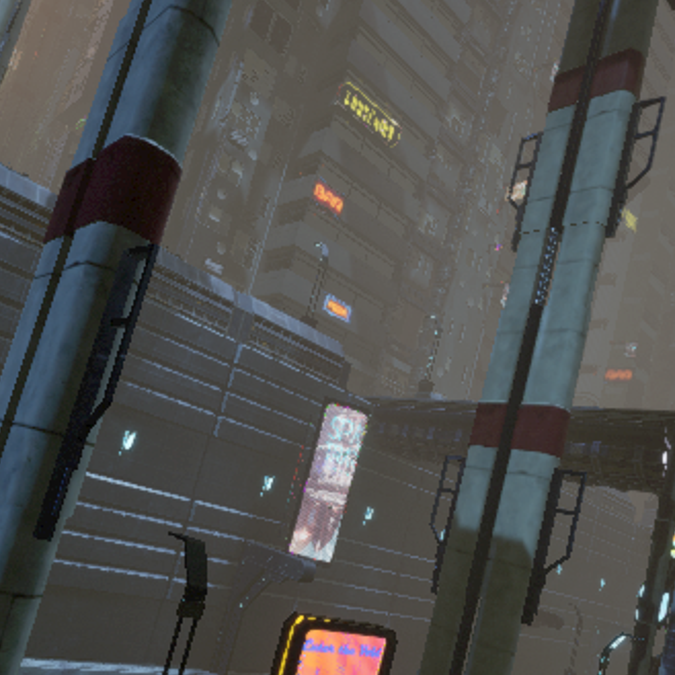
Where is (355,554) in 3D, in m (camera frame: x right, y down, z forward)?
(0.78, 9.65, 27.96)

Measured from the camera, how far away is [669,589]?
64.3 feet

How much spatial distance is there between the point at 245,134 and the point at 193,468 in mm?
22287

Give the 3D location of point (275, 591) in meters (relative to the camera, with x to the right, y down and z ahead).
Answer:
(-2.47, 10.20, 24.95)

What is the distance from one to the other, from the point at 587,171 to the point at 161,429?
1493 cm

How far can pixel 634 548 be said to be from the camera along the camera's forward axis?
153ft

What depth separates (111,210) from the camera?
307 inches

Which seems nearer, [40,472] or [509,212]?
[40,472]

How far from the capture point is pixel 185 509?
73.2 ft

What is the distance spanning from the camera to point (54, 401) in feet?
23.6

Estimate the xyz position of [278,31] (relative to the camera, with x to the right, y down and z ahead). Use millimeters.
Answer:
(-3618, -17346, 40568)

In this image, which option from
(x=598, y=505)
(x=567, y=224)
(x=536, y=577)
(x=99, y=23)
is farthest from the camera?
(x=99, y=23)

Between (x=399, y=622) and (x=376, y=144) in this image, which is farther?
(x=376, y=144)

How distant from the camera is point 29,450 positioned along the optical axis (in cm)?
702

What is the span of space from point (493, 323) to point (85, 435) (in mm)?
55404

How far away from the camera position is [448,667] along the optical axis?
14158mm

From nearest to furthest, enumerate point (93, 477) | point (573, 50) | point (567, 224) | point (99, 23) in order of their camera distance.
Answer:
1. point (567, 224)
2. point (573, 50)
3. point (93, 477)
4. point (99, 23)

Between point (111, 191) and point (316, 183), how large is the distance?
32938mm

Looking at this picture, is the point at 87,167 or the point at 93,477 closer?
the point at 87,167

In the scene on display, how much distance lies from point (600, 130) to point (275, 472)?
1583 cm

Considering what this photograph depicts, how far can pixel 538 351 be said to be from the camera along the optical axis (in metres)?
15.7

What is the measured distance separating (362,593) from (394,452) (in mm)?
6491

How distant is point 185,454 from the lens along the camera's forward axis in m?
22.7
